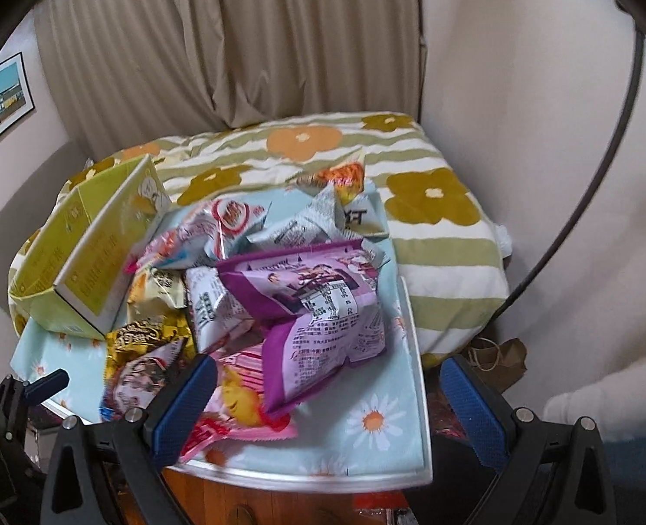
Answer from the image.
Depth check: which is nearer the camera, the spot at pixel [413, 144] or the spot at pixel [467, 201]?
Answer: The spot at pixel [467, 201] is nearer.
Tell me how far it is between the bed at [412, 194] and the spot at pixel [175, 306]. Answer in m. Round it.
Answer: Somewhere around 0.63 meters.
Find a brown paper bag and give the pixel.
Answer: [499, 362]
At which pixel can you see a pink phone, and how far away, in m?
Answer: I don't see any pink phone in this image.
